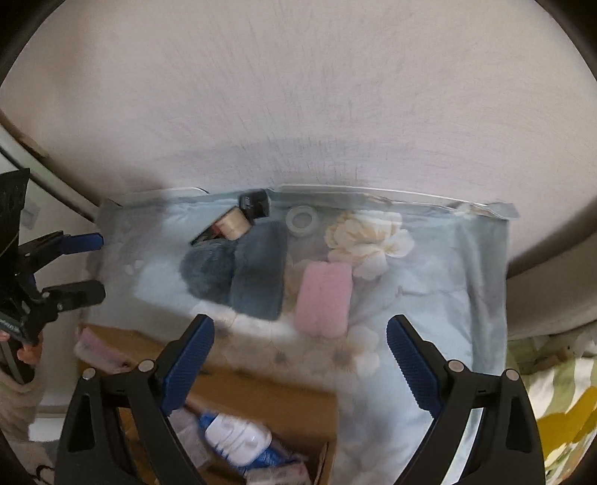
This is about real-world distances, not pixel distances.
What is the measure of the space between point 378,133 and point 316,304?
180mm

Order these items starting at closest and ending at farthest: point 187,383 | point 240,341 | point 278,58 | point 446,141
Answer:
point 187,383
point 278,58
point 446,141
point 240,341

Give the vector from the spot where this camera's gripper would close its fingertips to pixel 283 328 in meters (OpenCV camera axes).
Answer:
(-0.015, 0.050, 0.111)

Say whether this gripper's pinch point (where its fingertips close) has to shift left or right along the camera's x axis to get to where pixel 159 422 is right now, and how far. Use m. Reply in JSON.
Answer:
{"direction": "left", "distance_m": 0.038}

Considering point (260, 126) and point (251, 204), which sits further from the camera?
point (251, 204)

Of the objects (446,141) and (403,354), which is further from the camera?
(446,141)

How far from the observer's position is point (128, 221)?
352 mm

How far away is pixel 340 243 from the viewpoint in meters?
0.261

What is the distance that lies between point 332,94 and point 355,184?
0.360ft

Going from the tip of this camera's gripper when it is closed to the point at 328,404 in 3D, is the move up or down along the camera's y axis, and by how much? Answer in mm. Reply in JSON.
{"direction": "down", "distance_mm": 104}

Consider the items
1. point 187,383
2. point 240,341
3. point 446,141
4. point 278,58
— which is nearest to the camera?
point 187,383

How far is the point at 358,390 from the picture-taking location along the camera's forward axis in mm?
201

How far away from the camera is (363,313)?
0.752ft

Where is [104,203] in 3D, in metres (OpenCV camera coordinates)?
(-0.393, -0.092, 0.353)

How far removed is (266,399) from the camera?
0.171m

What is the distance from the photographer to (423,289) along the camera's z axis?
0.225m

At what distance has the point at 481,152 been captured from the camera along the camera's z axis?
0.521 feet

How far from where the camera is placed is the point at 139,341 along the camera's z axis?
0.234m

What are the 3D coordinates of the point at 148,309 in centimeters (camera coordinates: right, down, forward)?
(-21.5, 9.1, 28.2)

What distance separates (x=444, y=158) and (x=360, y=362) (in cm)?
22.1

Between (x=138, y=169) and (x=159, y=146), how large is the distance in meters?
0.075

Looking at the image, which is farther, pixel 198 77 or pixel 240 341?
pixel 240 341

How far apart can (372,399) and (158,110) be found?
358 millimetres

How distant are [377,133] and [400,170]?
52 mm

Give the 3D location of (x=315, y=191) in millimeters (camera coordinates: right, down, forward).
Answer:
(22, -64, 262)

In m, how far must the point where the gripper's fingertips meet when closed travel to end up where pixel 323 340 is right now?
0.118

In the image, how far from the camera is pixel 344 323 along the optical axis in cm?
23.0
